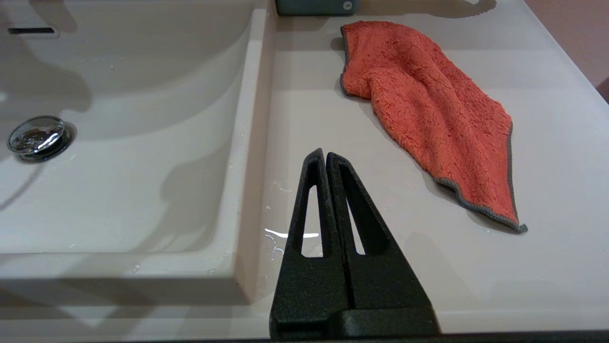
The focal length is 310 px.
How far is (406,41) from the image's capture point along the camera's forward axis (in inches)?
13.22

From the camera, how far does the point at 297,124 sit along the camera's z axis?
0.316 meters

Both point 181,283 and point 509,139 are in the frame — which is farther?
point 509,139

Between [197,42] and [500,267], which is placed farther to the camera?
[197,42]

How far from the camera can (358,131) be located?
308mm

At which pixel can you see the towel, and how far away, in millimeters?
[428,114], 300 millimeters

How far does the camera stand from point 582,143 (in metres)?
0.288

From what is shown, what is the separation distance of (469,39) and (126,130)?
0.446 metres

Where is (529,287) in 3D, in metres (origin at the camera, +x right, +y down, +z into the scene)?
(0.160, 0.083, 0.218)

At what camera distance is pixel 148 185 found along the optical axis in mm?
326

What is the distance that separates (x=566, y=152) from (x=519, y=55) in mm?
145

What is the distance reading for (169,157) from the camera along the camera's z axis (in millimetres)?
342

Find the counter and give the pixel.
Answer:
[547,72]

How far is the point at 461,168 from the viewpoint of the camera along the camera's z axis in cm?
27.0

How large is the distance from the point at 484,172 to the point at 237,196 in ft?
0.671

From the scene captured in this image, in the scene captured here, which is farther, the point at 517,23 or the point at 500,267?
the point at 517,23

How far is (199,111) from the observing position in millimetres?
362

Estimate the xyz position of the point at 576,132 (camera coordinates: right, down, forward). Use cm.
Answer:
(26.3, -4.0, 29.7)

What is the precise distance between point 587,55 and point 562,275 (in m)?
0.296
